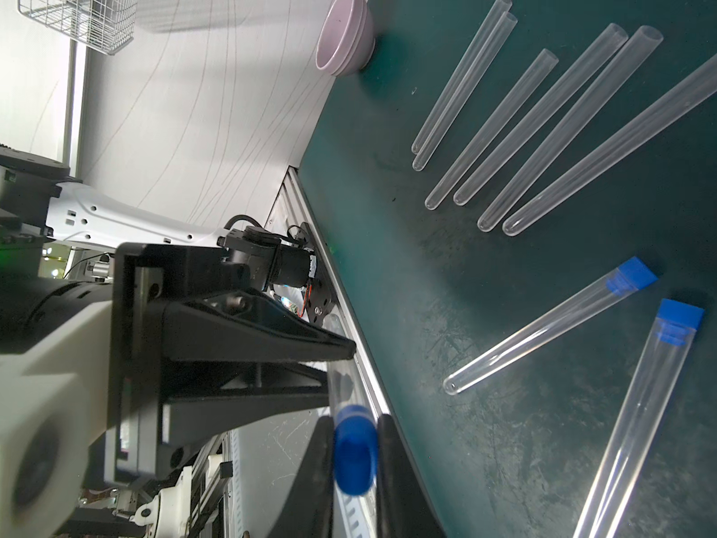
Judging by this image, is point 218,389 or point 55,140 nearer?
point 218,389

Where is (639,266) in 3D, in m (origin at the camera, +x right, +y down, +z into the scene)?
(0.164, -0.002, 0.181)

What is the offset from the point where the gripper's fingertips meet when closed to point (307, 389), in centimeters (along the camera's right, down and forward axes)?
(-2.1, 0.3, 4.4)

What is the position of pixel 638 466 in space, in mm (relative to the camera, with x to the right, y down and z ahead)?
(152, 100, 170)

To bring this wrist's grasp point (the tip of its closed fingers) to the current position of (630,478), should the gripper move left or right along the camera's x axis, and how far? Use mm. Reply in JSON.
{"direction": "right", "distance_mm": 151}

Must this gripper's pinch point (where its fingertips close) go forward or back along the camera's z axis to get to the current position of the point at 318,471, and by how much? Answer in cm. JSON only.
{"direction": "back", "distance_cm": 2.3}

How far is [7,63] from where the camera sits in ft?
1.472

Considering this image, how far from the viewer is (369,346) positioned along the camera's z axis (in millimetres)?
367

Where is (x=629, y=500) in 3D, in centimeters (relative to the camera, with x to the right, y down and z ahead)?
(14.7, 11.8, 17.1)

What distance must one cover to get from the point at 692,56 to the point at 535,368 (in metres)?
0.200

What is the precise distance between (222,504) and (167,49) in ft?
2.853

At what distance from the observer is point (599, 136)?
212 millimetres

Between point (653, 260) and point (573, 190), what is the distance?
6.4 cm

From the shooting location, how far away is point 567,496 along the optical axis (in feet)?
0.632

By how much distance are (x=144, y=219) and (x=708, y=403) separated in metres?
0.538

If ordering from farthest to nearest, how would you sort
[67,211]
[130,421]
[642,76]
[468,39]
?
[67,211]
[468,39]
[642,76]
[130,421]

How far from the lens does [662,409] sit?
167mm

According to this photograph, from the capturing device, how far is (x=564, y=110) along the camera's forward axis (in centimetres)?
23.3

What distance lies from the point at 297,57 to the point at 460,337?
0.579 meters

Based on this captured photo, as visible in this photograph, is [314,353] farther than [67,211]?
No

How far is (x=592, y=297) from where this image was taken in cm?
19.9

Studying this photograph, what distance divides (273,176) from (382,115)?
0.352m

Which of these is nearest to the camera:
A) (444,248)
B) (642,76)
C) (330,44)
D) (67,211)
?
(642,76)

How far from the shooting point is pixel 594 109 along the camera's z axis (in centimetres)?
21.6

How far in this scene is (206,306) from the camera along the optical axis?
0.419 ft

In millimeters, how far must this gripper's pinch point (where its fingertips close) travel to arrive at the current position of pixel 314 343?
44

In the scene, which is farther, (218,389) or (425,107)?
(425,107)
